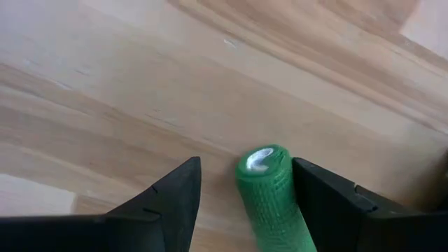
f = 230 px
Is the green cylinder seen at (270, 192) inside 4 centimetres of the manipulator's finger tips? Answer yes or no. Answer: yes
